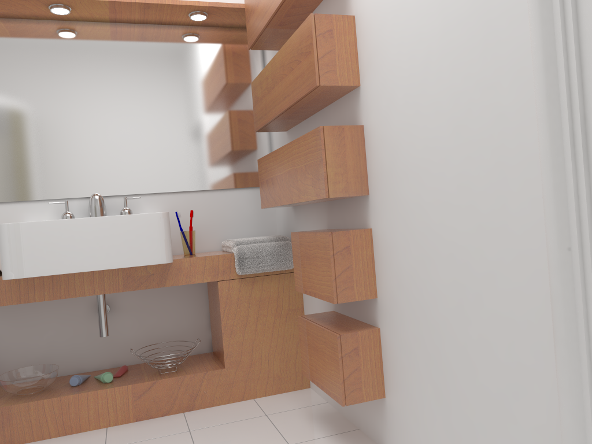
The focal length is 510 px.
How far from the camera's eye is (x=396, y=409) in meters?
1.73

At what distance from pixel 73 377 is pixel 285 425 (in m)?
1.01

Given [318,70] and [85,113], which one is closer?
[318,70]

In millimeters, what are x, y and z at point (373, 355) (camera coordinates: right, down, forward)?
(270, 463, 1782)

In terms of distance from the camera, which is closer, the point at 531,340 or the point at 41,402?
the point at 531,340

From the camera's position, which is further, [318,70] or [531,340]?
[318,70]

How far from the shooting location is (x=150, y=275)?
2327 millimetres

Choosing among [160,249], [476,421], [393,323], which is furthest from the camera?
[160,249]

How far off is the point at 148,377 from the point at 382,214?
140 centimetres

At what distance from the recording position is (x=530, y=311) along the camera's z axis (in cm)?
111

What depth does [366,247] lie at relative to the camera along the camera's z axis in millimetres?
1780

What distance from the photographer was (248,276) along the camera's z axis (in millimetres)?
2472

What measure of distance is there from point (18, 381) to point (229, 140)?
5.01 ft

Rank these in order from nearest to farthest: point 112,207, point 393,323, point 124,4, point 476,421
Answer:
point 476,421, point 393,323, point 124,4, point 112,207

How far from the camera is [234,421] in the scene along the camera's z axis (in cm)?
221

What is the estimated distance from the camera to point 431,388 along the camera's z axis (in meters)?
1.51

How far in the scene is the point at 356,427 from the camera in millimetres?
2045

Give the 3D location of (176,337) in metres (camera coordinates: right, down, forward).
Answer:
(-0.63, 0.61, 2.71)

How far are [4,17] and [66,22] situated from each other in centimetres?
27

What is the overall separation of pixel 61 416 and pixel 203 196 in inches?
48.5

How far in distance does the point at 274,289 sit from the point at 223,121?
0.97 m

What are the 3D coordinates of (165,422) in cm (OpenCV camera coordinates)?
(-58, 89, 227)

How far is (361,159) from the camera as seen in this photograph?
1.78 m
